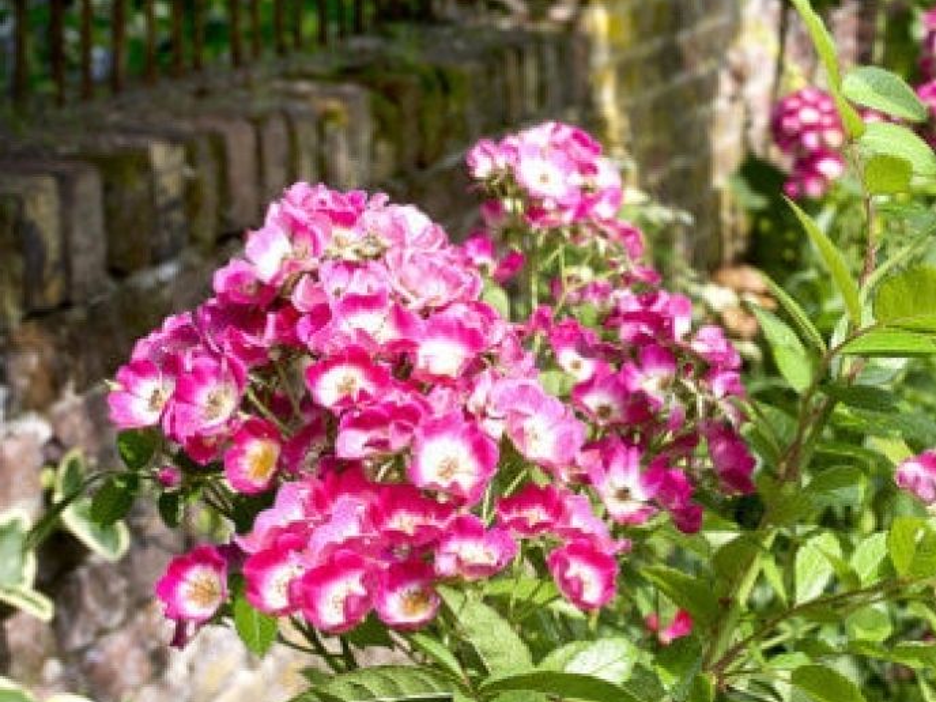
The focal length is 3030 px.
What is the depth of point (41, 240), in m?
2.034
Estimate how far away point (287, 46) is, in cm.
280.5
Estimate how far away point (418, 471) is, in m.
1.317
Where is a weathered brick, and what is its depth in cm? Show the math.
Position in the image: (139, 197)
Endpoints: (127, 134), (153, 263)
Span in the image = √((153 − 127)² + (263 − 134)²) = 132 px
Actual span ≈ 9.5 cm
Depth = focal length × actual span / span in the image = 3030 × 9.5 / 132 = 218.1 cm
